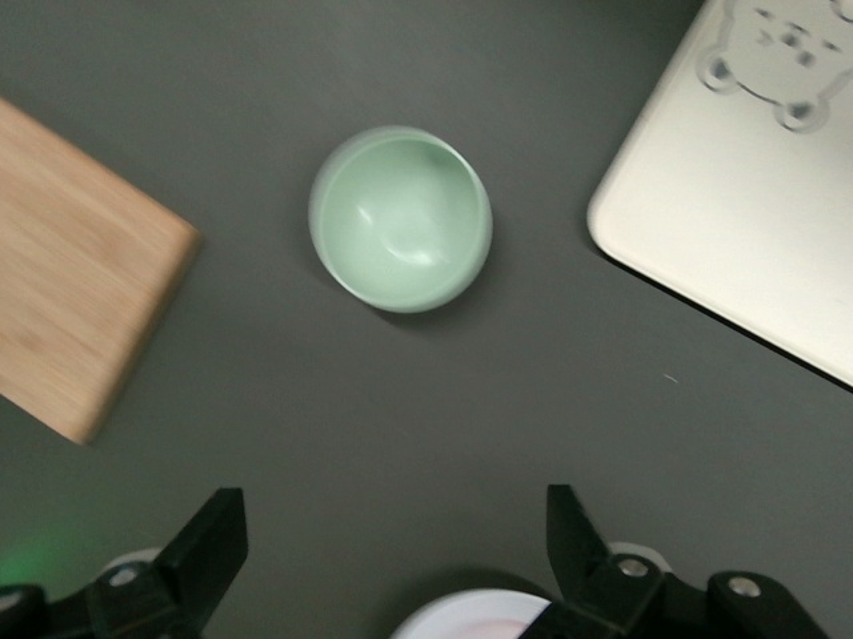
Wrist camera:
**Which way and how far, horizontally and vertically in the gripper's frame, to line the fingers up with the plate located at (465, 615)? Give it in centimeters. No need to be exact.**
right: 4 centimeters; down: 22 centimeters

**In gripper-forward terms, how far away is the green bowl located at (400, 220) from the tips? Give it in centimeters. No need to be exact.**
30 centimeters

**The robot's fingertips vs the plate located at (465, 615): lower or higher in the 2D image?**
higher

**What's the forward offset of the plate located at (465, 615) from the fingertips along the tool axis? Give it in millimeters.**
268 millimeters

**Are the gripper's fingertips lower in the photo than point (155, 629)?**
no

